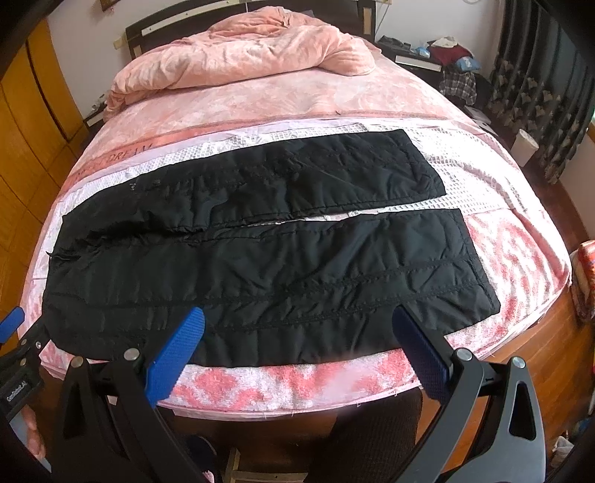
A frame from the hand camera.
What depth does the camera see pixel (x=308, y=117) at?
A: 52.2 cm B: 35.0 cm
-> A
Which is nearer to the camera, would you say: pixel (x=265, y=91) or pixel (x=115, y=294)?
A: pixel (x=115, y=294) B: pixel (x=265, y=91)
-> A
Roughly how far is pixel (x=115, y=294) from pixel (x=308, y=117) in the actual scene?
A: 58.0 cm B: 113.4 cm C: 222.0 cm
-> A
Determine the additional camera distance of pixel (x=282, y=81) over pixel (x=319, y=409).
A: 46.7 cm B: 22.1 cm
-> A
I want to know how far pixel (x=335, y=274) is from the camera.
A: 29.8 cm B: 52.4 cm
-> A
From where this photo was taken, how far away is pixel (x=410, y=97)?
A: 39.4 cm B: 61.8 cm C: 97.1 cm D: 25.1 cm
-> B
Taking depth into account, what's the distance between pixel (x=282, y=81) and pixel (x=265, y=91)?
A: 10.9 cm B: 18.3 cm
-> A
